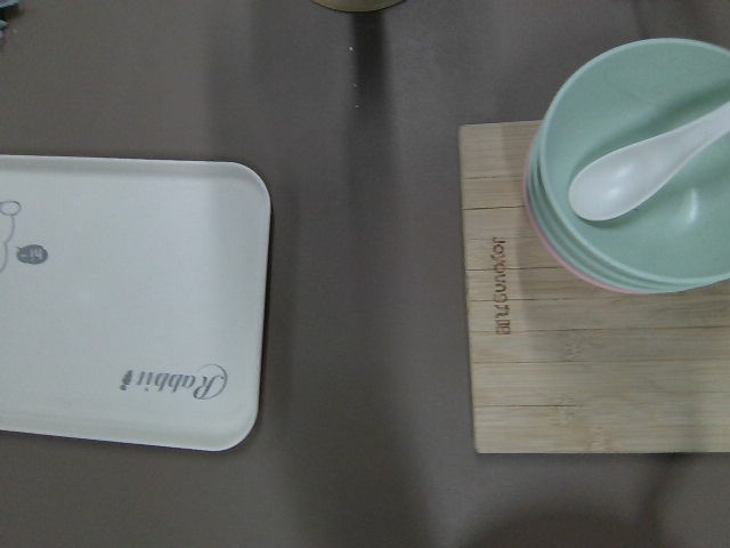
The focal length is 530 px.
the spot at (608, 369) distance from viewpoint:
36.7 centimetres
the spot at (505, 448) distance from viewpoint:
37.2 centimetres
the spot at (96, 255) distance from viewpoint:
42.6 centimetres
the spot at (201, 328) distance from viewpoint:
41.3 centimetres
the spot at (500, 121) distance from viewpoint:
39.7 centimetres
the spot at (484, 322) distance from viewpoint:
37.8 centimetres
